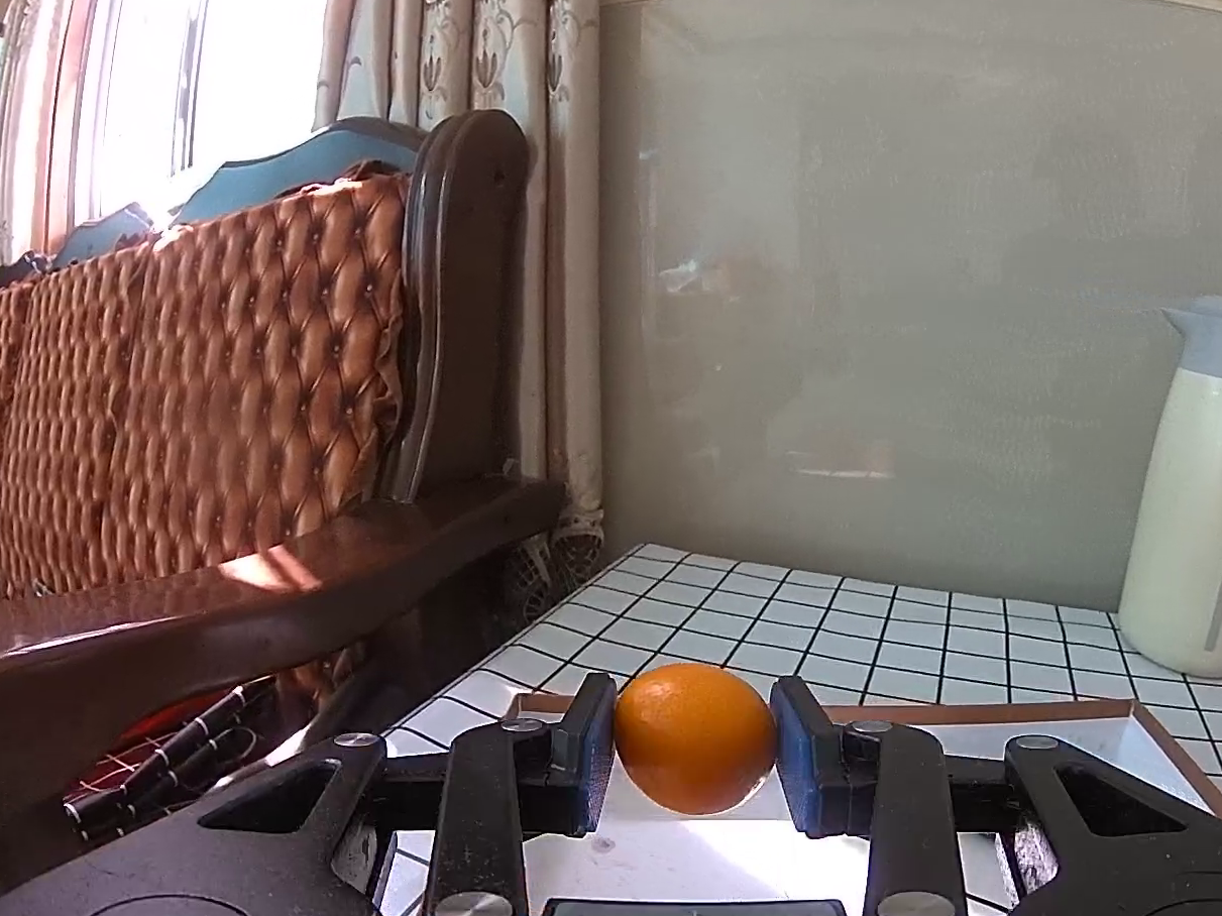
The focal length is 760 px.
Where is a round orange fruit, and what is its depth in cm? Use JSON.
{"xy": [694, 750], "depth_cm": 12.8}
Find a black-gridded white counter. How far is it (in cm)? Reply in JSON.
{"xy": [798, 613], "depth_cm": 57.4}
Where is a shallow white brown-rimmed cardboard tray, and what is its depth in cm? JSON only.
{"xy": [1163, 736], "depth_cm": 31.8}
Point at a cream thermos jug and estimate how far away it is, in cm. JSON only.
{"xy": [1217, 502], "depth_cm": 42.8}
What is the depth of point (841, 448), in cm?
65.6
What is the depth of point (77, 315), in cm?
78.1
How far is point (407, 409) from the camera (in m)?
0.58
